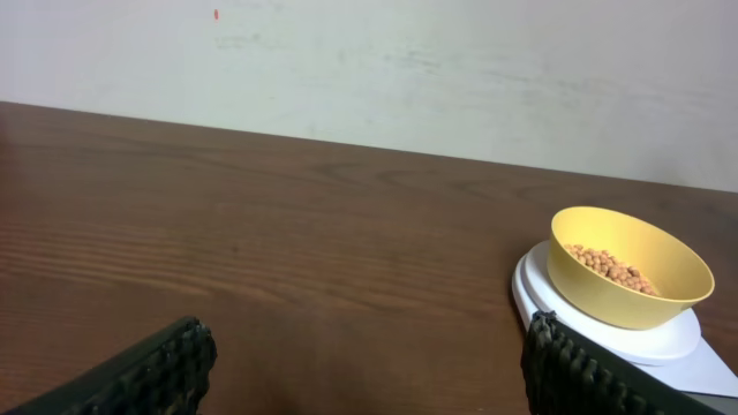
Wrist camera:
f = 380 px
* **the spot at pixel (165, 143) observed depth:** 21 in
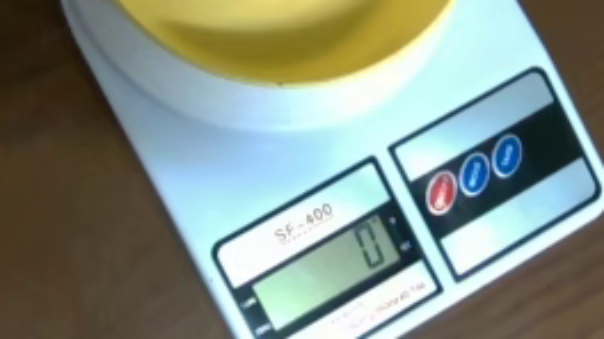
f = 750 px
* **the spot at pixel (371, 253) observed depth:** 11 in
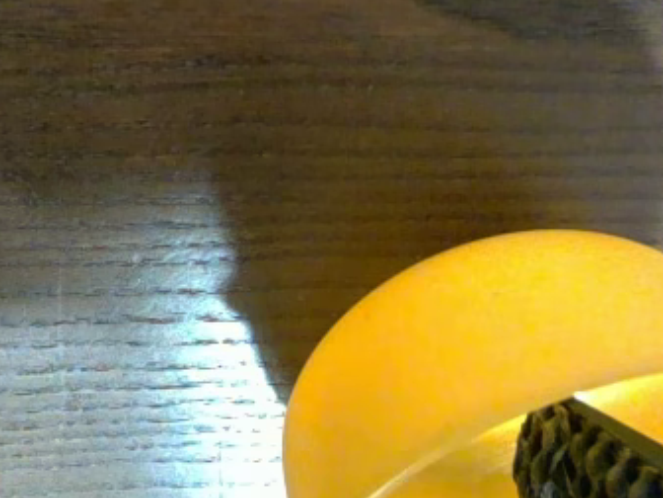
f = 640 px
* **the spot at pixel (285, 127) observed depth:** 3 in
